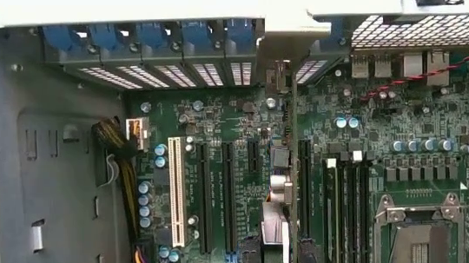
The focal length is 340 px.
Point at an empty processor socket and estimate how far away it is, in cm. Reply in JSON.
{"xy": [418, 245], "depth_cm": 28.2}
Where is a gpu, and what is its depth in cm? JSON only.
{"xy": [279, 223], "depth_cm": 14.3}
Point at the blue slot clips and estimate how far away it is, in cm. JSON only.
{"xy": [153, 36], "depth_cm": 15.4}
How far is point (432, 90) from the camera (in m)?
0.28
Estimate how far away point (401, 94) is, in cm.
27.7
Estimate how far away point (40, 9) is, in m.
0.12
